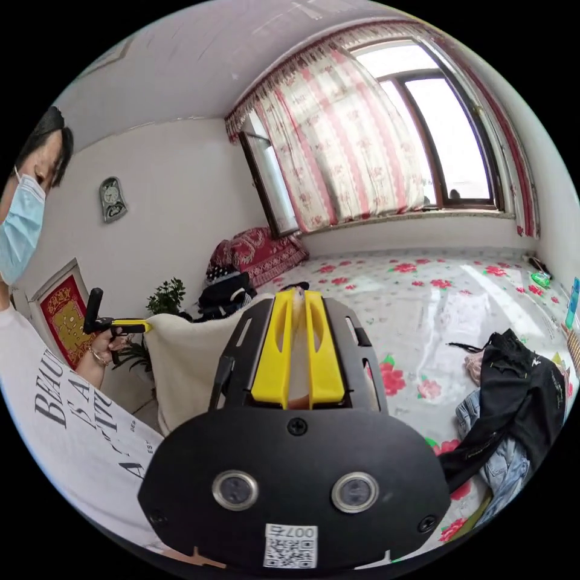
(1) What depth does the camera see the spot at [325, 145] at?
Solution: approx. 4.8 ft
(2) Estimate depth: the spot at [353, 200].
Solution: approx. 5.7 ft
(3) What's the depth of the spot at [228, 258] in this frame?
Solution: approx. 6.3 ft
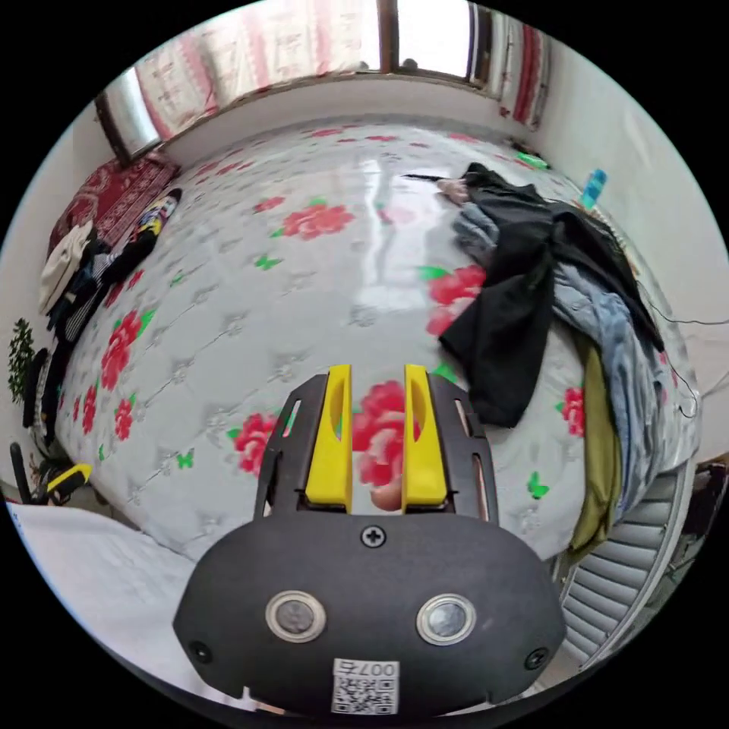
(4) What depth does the camera see the spot at [298, 219] at?
Solution: approx. 1.3 ft
(5) Estimate depth: the spot at [307, 320].
Solution: approx. 1.0 ft
(6) What's the depth of the spot at [508, 214] in this frame?
Solution: approx. 1.0 ft
